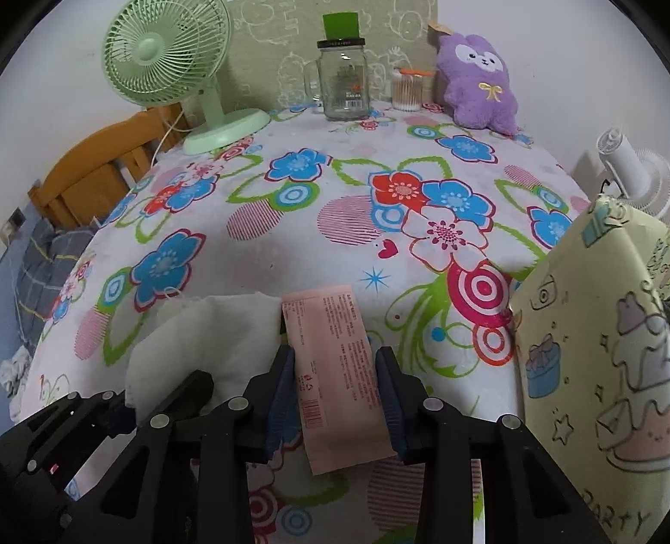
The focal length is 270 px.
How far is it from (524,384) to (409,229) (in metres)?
0.137

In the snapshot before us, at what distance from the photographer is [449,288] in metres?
0.160

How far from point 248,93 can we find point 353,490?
24.96 inches

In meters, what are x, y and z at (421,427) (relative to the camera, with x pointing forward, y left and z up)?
(0.068, -0.027, -0.047)

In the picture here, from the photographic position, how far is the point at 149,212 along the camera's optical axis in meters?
0.274

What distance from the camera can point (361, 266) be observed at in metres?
0.179

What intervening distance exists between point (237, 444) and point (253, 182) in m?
0.266

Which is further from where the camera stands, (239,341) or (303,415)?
(239,341)

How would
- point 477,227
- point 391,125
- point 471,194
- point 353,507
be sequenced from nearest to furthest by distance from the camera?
point 353,507 < point 477,227 < point 471,194 < point 391,125

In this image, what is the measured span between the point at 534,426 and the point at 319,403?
0.109 meters

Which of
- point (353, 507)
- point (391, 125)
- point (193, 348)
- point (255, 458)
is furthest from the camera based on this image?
point (391, 125)

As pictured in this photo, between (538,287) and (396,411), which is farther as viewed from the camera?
(538,287)

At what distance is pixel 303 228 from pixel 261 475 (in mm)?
176

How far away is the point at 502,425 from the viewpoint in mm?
59

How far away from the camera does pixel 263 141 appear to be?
353mm

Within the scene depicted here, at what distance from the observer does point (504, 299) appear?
15.0 cm

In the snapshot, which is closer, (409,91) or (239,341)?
(239,341)

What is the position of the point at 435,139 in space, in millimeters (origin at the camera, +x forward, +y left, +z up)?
(309, -134, 181)

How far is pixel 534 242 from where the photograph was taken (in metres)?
0.179

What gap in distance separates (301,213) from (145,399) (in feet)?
0.601

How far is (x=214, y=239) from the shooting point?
21.6 cm

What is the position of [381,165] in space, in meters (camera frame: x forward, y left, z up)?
(0.265, -0.049, 0.114)

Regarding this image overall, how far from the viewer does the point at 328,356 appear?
119mm
